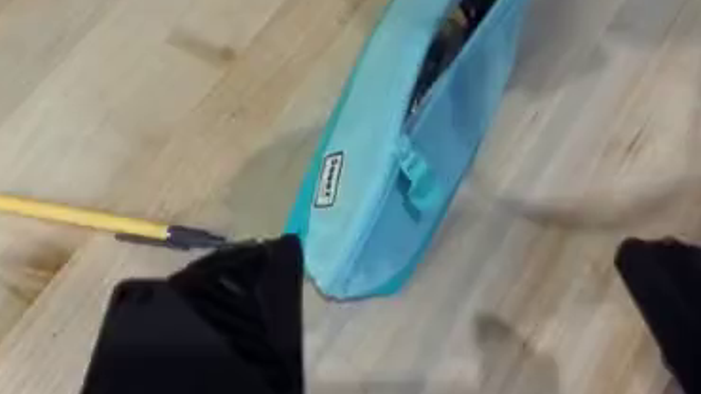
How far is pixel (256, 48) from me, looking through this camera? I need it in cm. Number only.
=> 45.4
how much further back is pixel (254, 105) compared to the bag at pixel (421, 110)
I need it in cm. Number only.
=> 9.8
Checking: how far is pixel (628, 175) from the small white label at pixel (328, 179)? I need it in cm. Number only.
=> 20.1
